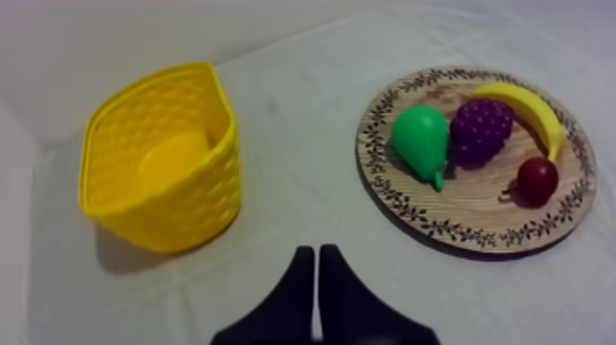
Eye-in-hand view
- Let me know the depth of the point at (497,70). Measure in cm.
- Roughly 49.3 centimetres
- is the point at (178,61) nearer to camera compared to the point at (346,108)
- Nope
- Distance from camera to the point at (501,284): does it exceed 20 centimetres?
- Yep
- The point at (297,54): more than 32 centimetres from the lens or not?
- Yep
- Camera distance of the point at (39,68) in cm?
- Roughly 49.1 centimetres
- The point at (531,287) — depth in cm?
- Roughly 29.1 centimetres
- What distance is there between the point at (346,108) and the point at (531,287) in cm?
- Roughly 34.1 centimetres
